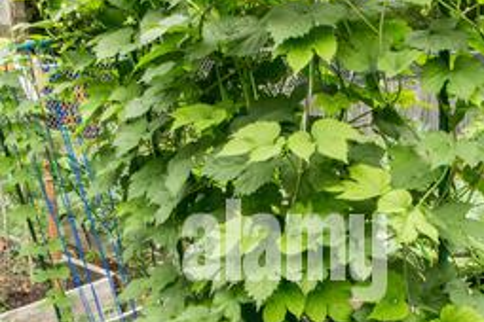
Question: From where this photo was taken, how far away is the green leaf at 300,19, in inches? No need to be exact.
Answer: 63 inches

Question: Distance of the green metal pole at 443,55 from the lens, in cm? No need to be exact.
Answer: 162 centimetres

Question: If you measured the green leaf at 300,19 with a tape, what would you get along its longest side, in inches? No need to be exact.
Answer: 7 inches

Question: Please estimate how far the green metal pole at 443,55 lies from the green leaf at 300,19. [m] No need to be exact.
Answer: 0.32 metres

